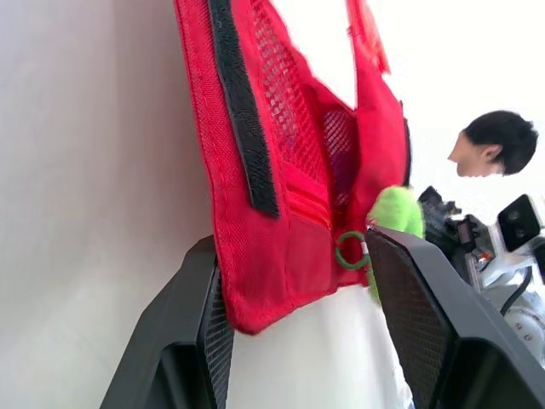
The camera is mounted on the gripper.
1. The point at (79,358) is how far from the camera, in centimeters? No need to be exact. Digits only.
9
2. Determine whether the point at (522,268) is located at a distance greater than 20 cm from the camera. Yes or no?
Yes
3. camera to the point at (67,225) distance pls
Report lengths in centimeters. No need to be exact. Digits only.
9
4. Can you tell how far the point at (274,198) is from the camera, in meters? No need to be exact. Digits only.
0.09
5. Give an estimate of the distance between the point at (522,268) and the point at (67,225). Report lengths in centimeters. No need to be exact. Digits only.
38
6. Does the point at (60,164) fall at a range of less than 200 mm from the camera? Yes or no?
Yes
